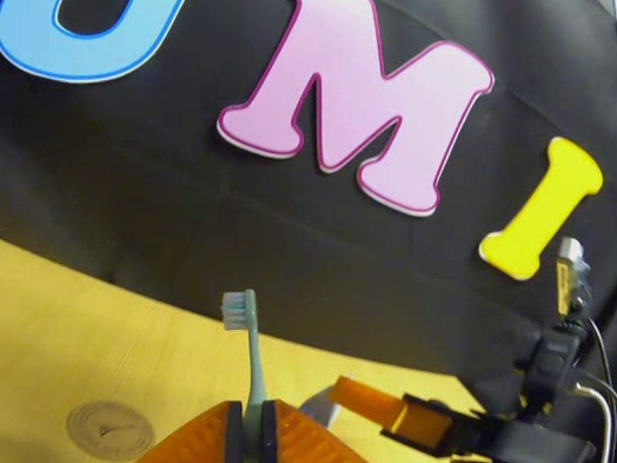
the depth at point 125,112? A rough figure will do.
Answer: 44 cm
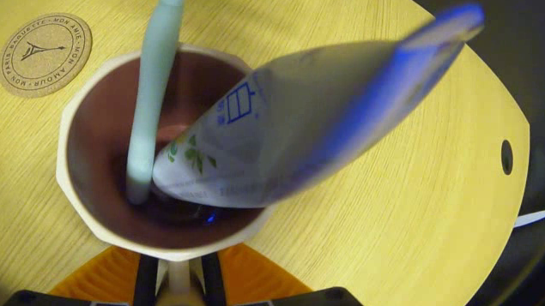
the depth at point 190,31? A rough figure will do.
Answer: 20 cm
